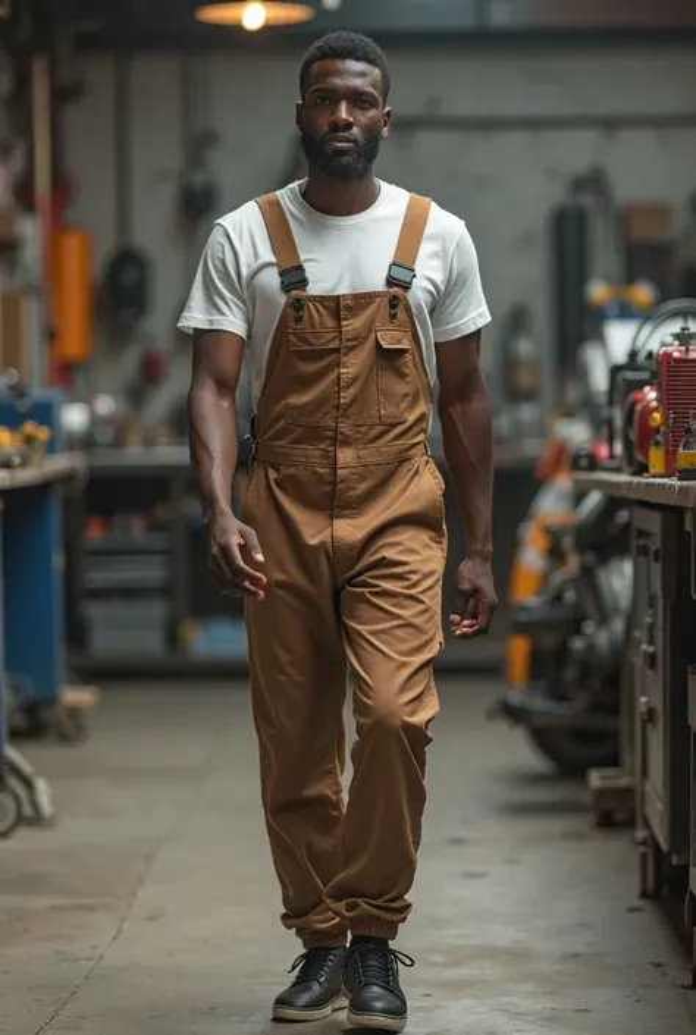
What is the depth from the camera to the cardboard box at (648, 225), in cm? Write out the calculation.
Opposite edges: (624, 222), (672, 222)
Physical size across the line of sight ≈ 22.3 cm
Size in the image = 672 − 624 = 48 px
Focal length ≈ 3420 px
Distance from the camera = focal length × physical size ÷ size in the image = 3420 × 22.3 ÷ 48 = 1588.9 cm
